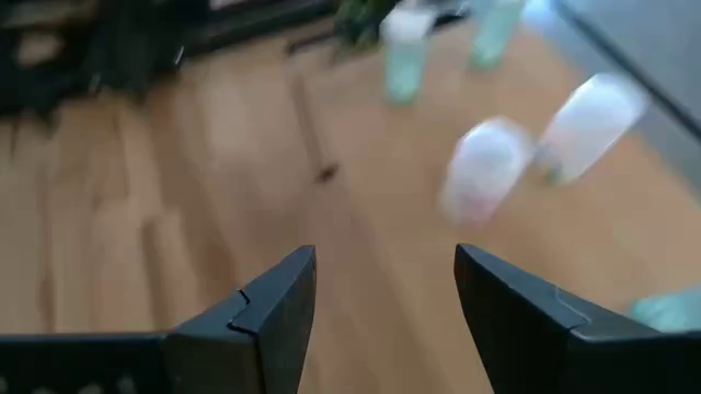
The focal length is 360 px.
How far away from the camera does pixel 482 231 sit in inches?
8.48

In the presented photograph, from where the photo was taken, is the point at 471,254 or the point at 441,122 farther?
the point at 441,122

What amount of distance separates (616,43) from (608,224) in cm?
190.7

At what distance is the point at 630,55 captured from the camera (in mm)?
1594

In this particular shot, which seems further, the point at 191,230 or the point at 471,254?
the point at 191,230

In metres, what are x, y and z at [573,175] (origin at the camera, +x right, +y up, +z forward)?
(0.128, 0.013, 0.209)

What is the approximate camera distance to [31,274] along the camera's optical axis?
360 millimetres

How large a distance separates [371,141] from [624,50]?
6.333 ft

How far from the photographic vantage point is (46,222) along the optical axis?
385 millimetres

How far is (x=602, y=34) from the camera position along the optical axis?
1662mm

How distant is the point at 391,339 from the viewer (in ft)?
1.066

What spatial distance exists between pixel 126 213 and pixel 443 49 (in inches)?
14.40

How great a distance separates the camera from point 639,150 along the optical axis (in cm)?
23.8

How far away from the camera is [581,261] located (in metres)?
0.207

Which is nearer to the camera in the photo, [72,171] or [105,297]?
[105,297]

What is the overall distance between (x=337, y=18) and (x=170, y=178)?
28.4 cm

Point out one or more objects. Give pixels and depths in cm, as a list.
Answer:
- white bottles (482, 167): 17.1 cm

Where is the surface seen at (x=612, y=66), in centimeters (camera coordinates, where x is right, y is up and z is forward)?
(113.9, 58.7, 157.2)
